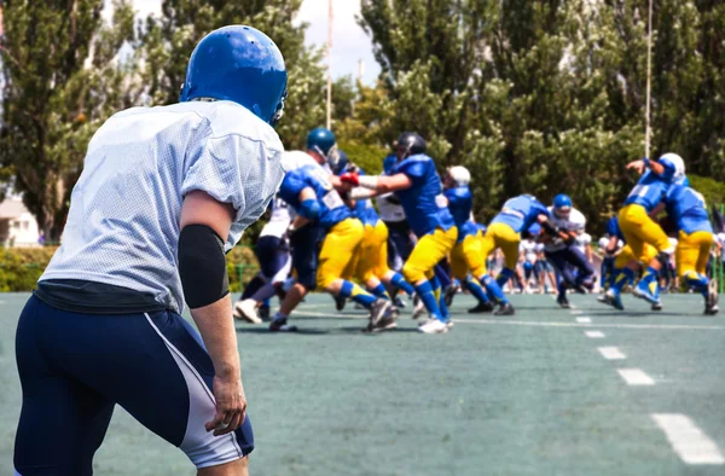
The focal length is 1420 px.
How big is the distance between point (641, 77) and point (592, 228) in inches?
189

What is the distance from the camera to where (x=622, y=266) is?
56.7 ft

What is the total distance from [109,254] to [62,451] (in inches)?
16.8

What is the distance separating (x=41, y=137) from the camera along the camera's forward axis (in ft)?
122

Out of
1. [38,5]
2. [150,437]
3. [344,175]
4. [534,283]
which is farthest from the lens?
[38,5]

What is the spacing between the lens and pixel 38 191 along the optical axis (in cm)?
3728

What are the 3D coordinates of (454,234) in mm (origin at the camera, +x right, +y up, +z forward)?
(852, 28, 13070)

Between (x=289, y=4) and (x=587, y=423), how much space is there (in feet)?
111

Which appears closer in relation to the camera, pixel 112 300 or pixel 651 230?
pixel 112 300

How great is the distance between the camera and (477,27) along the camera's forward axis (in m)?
40.8

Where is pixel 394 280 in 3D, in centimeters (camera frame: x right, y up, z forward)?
(34, -46, 1505)

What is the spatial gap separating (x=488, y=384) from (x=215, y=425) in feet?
15.9

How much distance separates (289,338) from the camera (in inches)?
457

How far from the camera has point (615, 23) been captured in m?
43.1

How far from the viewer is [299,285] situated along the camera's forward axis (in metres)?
12.2

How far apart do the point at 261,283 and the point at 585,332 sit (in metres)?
4.01

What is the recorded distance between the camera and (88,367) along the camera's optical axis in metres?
2.92

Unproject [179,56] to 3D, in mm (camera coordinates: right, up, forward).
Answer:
(-4847, 4815, 37562)

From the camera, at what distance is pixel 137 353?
2916 millimetres

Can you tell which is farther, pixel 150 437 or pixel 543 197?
pixel 543 197

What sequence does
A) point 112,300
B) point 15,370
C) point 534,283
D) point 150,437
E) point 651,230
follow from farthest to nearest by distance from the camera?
point 534,283 → point 651,230 → point 15,370 → point 150,437 → point 112,300

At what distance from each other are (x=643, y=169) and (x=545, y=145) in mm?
25621

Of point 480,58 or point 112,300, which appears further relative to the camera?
point 480,58
